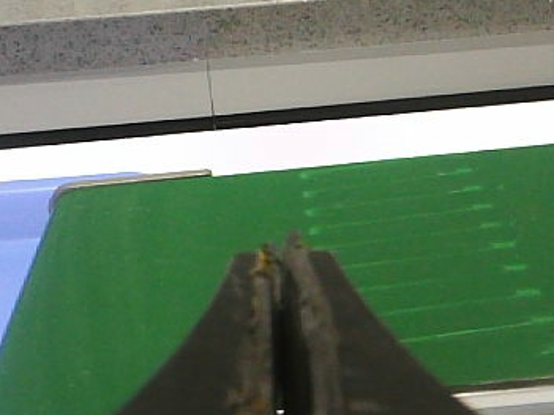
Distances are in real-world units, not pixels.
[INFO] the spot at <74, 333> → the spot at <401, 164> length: 17 centimeters.
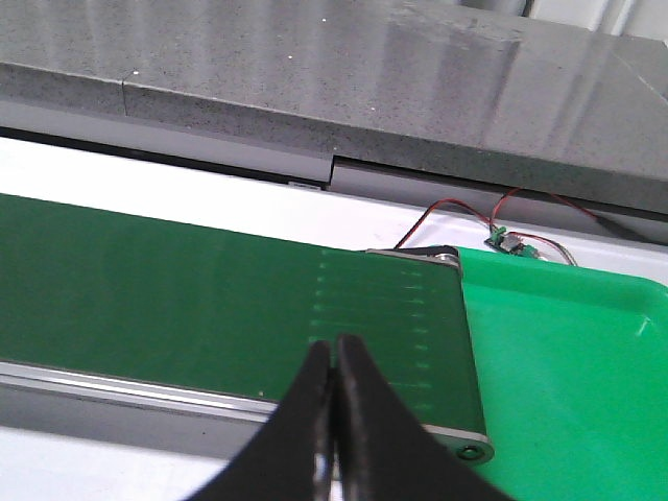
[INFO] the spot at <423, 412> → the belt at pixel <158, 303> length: 18 centimeters.
